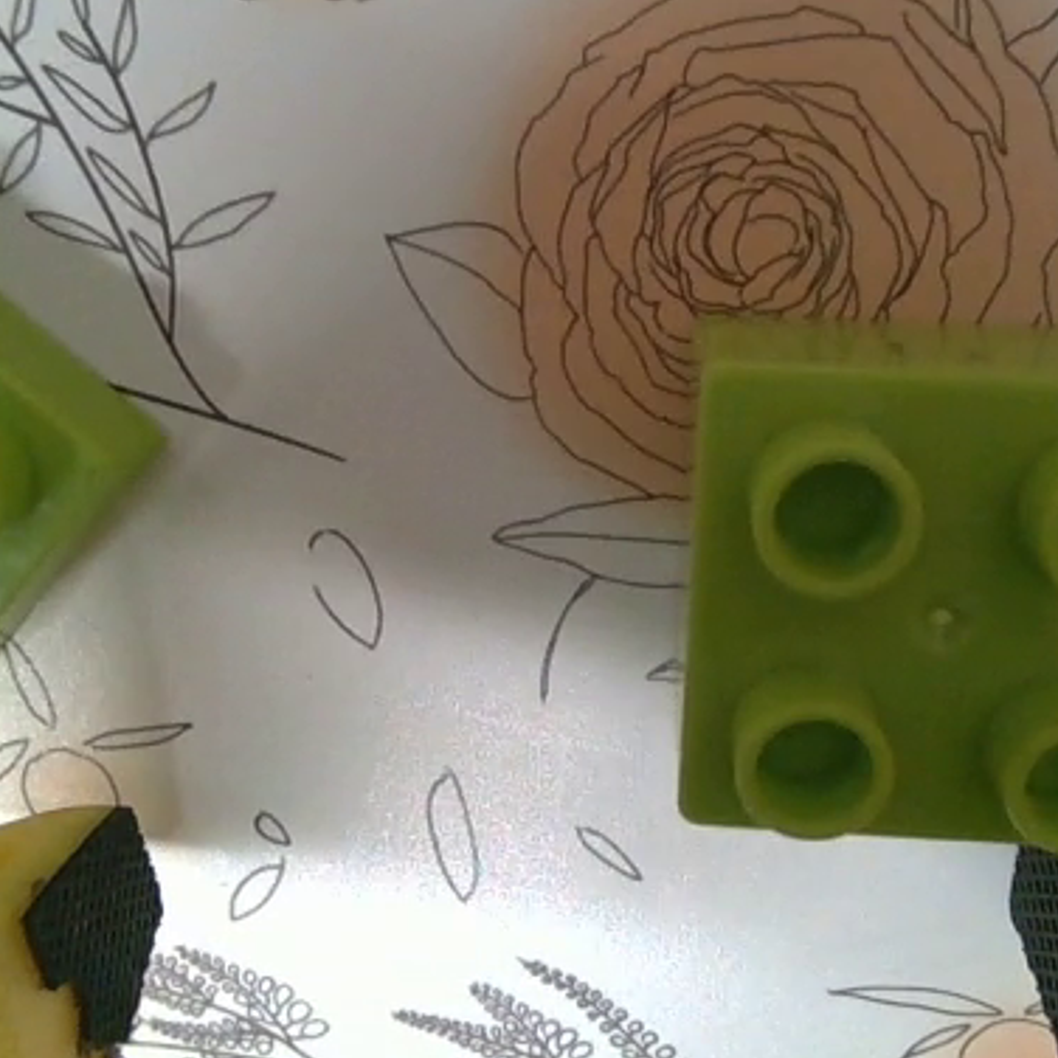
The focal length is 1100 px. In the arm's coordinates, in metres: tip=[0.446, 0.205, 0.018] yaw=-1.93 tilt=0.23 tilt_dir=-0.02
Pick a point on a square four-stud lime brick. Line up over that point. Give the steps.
Square four-stud lime brick: at (946, 606)
Going straight down, the gripper lands at: (589, 836)
Error right in the image ≈ 0.023 m
Error up in the image ≈ 0.030 m
Image right, in the arm's axes = (cos(yaw), sin(yaw)) = (cos(-1.93), sin(-1.93)) = (-0.352, -0.936)
Image up, in the arm's axes = (-sin(yaw), cos(yaw)) = (0.936, -0.352)
Move = error right · image right + error up · image up = 0.023 · (-0.352, -0.936) + 0.030 · (0.936, -0.352) = (0.020, -0.032) m
Goal = tip + move = (0.446, 0.205) + (0.020, -0.032) = (0.466, 0.173) m
Length of the move = √(0.020² + (-0.032)²) = 0.038 m
Lined up before the move (within 0.02 m)? 0.038 ≥ 0.02, so no
